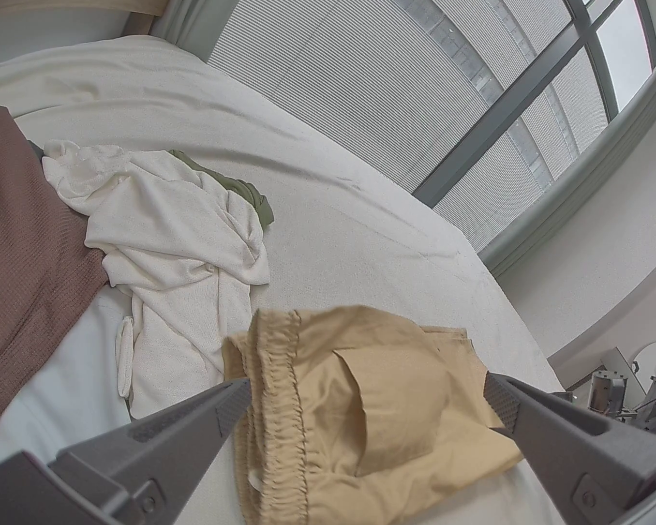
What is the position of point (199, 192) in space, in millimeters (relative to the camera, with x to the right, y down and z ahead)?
(-136, -72, 246)

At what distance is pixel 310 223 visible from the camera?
434mm

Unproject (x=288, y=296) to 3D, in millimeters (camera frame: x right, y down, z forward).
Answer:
(-47, 40, 297)

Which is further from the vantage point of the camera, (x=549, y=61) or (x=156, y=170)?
(x=549, y=61)

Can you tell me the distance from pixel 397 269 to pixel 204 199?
15.36 inches

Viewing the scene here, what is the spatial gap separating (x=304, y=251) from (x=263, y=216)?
0.079 m

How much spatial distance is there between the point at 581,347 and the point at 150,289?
2.648 metres

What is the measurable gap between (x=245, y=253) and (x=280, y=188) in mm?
233

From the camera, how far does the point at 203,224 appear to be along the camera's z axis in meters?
0.220

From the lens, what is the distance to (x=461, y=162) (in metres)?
1.226

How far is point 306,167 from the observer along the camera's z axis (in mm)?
577

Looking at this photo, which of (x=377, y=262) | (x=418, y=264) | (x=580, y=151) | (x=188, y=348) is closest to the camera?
(x=188, y=348)

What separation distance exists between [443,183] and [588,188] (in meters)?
1.274

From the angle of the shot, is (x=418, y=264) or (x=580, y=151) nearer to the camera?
(x=418, y=264)

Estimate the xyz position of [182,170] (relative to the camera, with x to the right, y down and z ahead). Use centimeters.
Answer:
(-18.3, -11.1, 28.2)

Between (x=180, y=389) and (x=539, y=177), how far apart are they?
2.032 meters

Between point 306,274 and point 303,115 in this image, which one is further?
point 303,115

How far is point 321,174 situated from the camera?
23.61 inches

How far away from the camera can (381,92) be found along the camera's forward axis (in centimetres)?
103.3

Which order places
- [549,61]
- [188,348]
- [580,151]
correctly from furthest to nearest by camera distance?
[580,151] → [549,61] → [188,348]

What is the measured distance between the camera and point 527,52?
857mm

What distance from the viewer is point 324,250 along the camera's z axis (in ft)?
1.316

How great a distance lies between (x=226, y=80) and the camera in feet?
2.455
